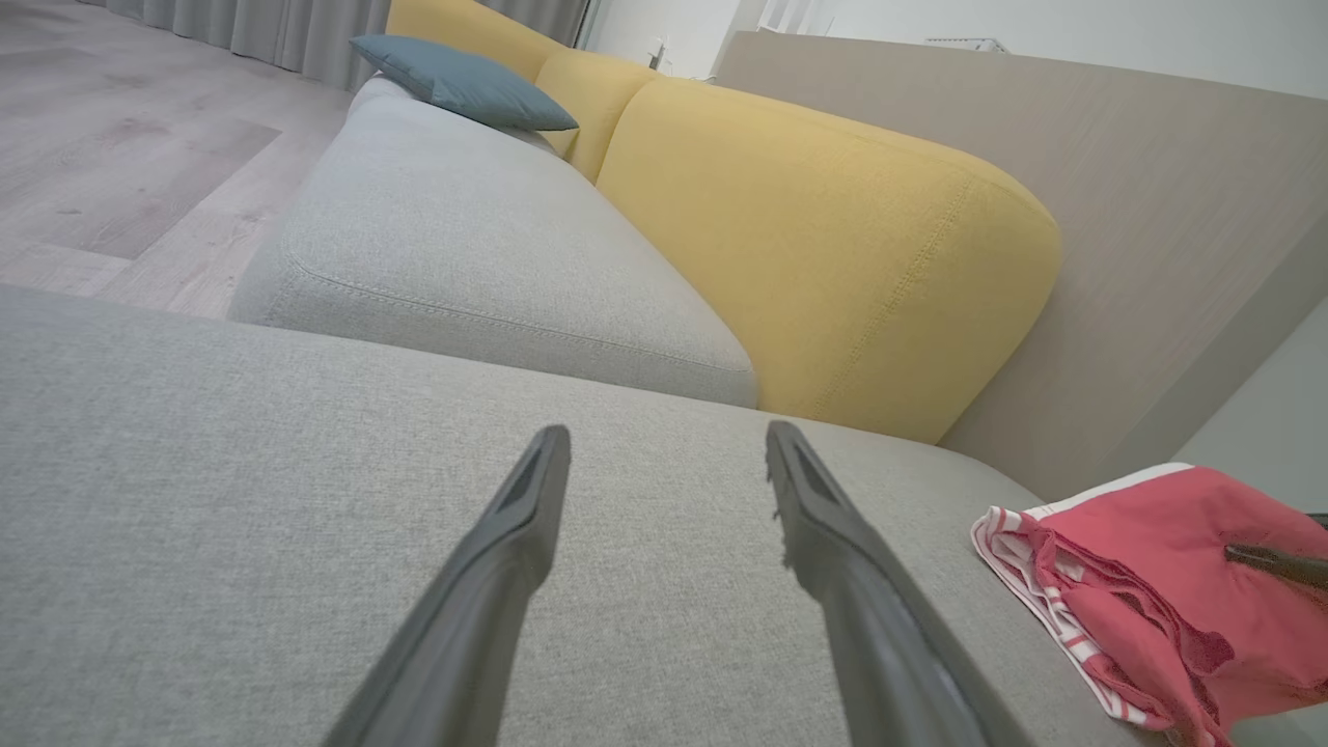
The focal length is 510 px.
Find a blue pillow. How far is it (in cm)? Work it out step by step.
Position in the image: (457, 84)
Endpoints: (353, 38), (577, 128)
Apparent size = sqrt((577 - 353)^2 + (128 - 38)^2) = 241 px
True size: about 65.9 cm
Distance from the camera = focal length * true size / apparent size = 510 * 65.9 / 241 = 139.5 cm
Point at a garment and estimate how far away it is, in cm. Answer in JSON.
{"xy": [1141, 590], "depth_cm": 30.5}
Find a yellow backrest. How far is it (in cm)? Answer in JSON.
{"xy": [829, 239], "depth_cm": 66.6}
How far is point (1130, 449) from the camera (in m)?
0.644
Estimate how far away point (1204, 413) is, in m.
0.701
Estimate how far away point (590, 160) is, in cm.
152.5
